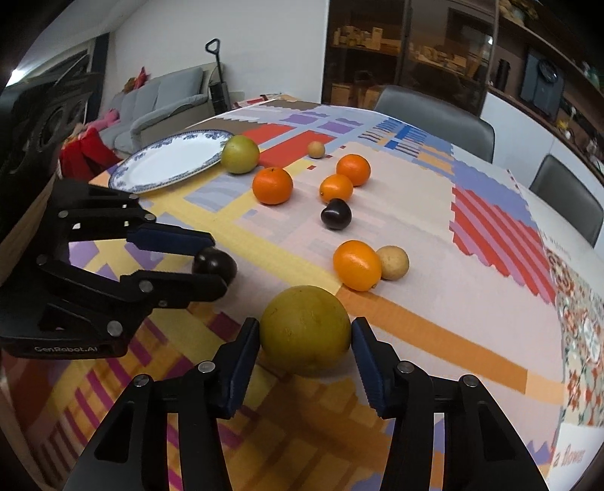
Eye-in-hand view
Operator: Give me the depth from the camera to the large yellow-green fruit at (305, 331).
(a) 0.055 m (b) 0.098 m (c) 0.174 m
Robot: (b) 0.098 m
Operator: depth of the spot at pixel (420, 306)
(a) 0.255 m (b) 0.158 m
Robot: (b) 0.158 m
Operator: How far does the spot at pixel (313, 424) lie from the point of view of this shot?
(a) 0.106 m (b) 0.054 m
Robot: (a) 0.106 m
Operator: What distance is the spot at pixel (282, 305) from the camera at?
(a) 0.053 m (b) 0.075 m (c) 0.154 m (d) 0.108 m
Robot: (d) 0.108 m
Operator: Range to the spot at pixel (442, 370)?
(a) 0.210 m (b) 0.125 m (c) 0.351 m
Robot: (b) 0.125 m
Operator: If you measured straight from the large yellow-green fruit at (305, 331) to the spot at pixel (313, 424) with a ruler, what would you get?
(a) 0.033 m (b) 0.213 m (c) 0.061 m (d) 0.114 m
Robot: (c) 0.061 m
